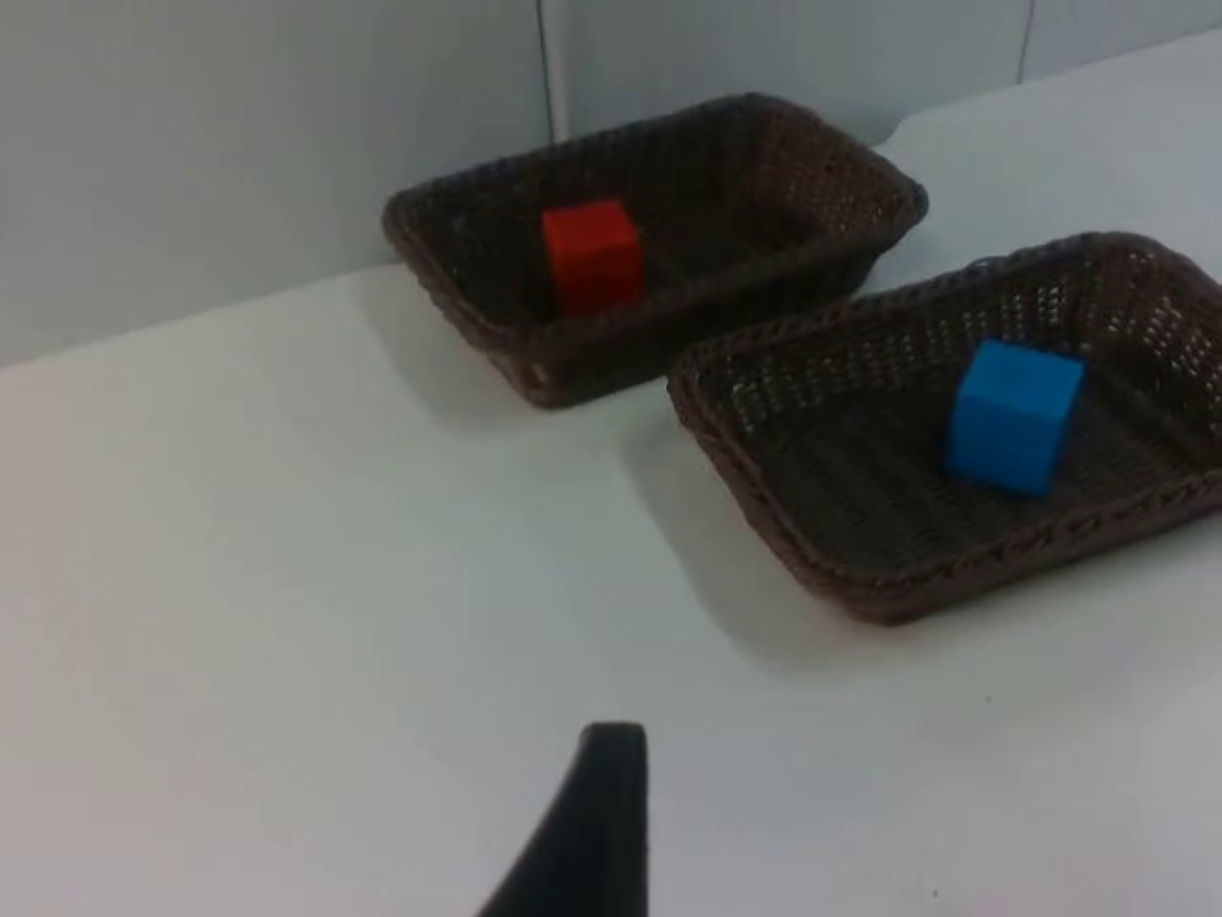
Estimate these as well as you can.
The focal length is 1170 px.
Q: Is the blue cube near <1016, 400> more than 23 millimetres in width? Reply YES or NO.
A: YES
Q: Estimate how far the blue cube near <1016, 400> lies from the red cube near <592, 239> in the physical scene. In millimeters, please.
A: 251 millimetres
